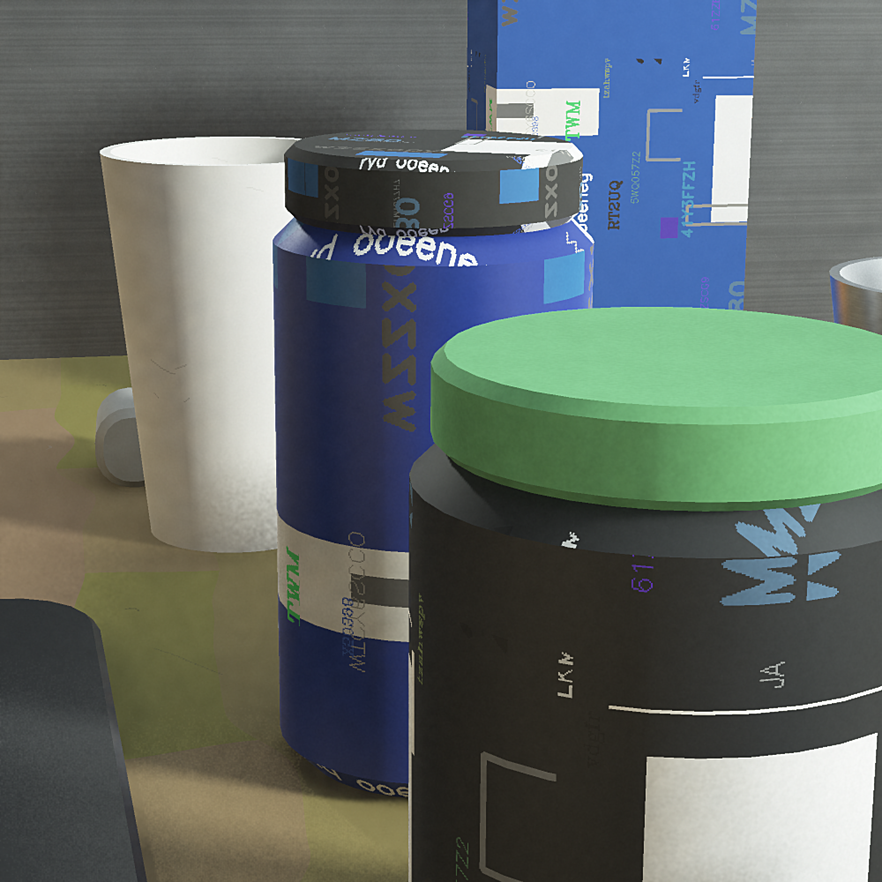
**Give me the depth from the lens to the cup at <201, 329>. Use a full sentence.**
Measured from the camera, the cup at <201, 329> is 22.4 inches away.

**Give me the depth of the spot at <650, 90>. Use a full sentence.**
Measured from the camera, the spot at <650, 90> is 30.0 inches away.

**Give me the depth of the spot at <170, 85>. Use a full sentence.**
Measured from the camera, the spot at <170, 85> is 36.8 inches away.

